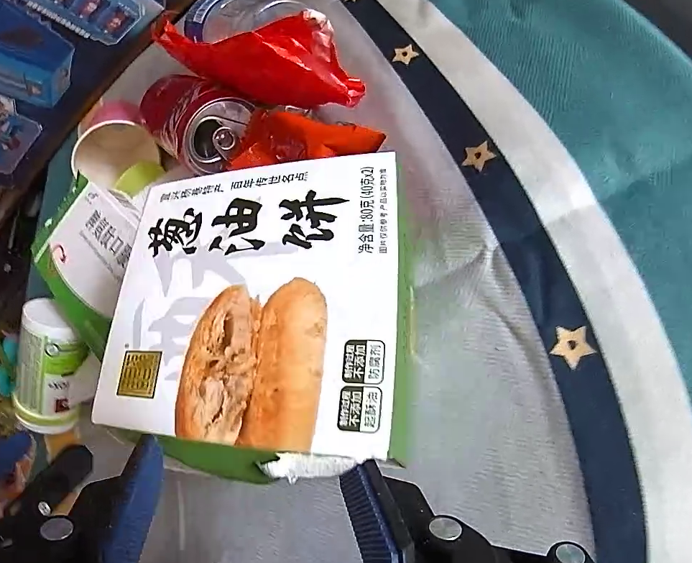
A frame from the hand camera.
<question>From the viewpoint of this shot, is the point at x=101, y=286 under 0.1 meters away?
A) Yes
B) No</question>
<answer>B)</answer>
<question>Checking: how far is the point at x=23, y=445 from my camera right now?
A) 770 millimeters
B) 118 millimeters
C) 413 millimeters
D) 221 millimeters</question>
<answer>D)</answer>
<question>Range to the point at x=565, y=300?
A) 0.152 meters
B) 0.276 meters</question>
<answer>A)</answer>
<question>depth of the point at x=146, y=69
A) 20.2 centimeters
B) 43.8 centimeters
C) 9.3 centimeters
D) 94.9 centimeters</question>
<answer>B)</answer>
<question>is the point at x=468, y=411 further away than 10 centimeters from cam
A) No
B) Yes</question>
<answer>B)</answer>
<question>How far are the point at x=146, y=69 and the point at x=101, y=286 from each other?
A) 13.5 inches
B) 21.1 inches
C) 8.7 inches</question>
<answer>A)</answer>
